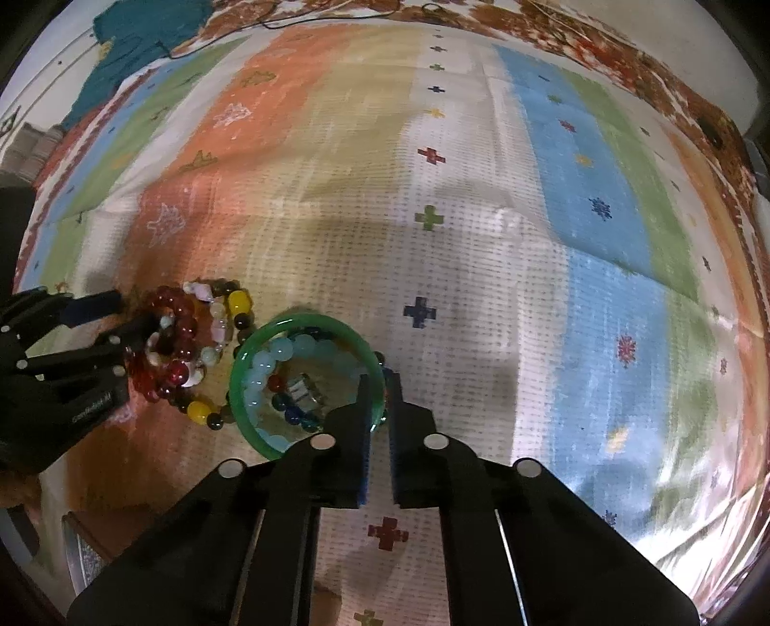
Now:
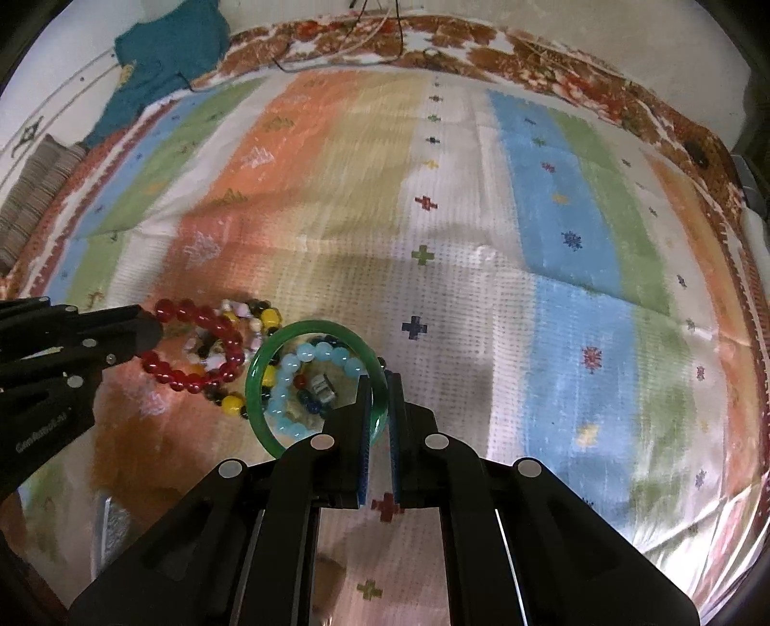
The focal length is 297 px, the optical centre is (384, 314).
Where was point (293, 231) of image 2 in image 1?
[267, 194]
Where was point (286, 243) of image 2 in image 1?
[259, 208]
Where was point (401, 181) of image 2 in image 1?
[399, 131]
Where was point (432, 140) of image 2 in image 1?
[435, 89]
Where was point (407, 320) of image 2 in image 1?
[410, 303]
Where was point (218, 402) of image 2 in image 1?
[183, 409]
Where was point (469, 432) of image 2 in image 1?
[488, 445]
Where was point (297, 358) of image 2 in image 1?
[272, 355]
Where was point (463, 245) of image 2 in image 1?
[480, 207]
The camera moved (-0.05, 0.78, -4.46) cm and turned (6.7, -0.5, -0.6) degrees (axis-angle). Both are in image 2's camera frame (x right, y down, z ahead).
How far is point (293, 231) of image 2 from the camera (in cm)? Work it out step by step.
In image 1: (267, 194)
Lens distortion: too large to triangulate
Depth ~ 22.2 cm
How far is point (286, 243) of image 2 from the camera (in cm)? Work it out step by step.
In image 1: (259, 208)
Lens distortion: too large to triangulate
Depth ~ 22.3 cm
